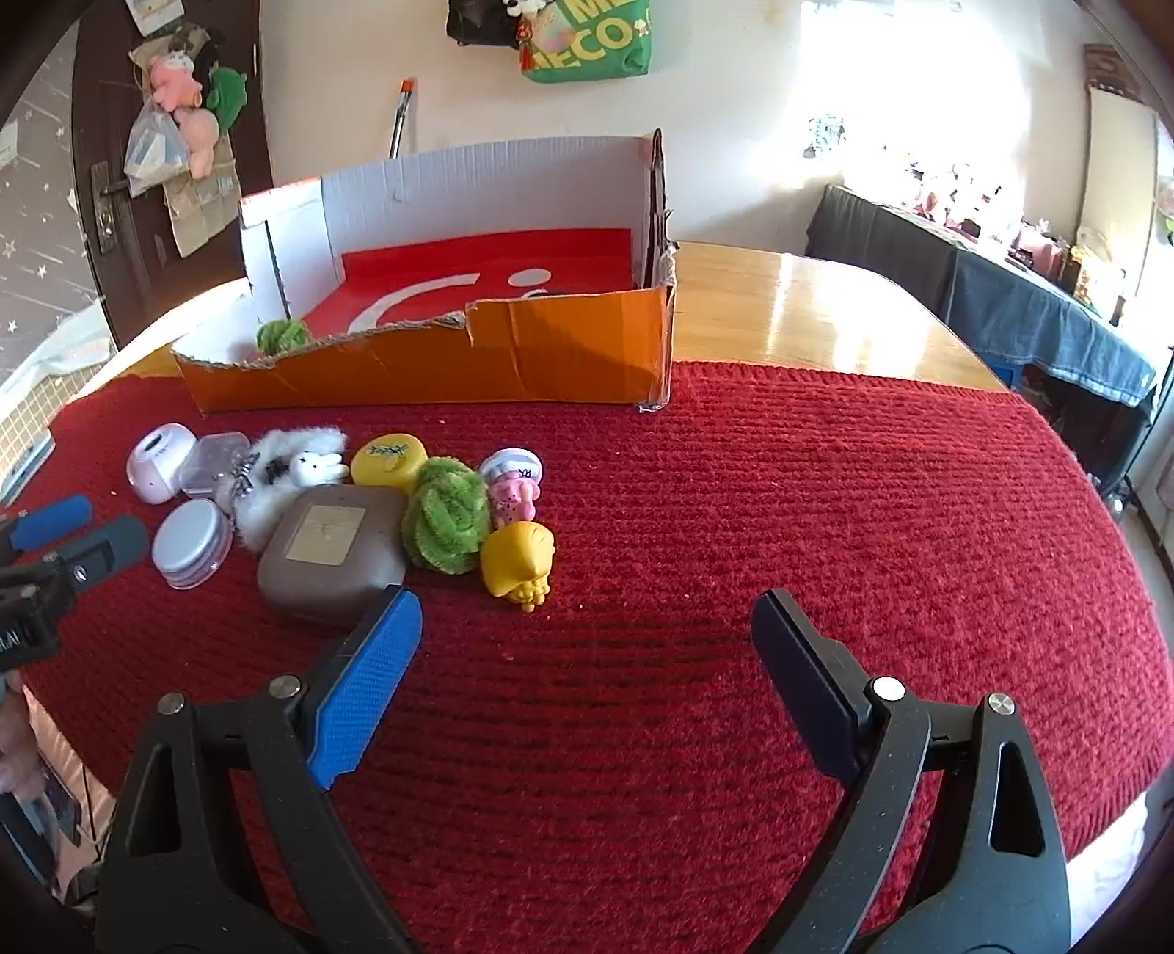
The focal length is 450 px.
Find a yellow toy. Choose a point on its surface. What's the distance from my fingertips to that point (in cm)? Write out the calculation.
Where the fingertips would meet: pixel (588, 596), depth ~ 12.9 cm
Yellow toy: pixel (519, 551), depth ~ 11.2 cm
Ahead = object depth - fingertip depth = 11.2 - 12.9 = -1.7 cm
Right of the fingertips ~ -1.7 cm
Down from the fingertips ~ -1.6 cm
Straight-line distance = sqrt(ahead**2 + right**2 + down**2) = sqrt((-1.7)**2 + (-1.7)**2 + (-1.6)**2) = 2.9 cm
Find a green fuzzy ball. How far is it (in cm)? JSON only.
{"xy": [446, 518], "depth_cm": 11.2}
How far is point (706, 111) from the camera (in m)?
0.860
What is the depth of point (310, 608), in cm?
10.2
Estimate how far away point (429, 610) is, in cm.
11.6
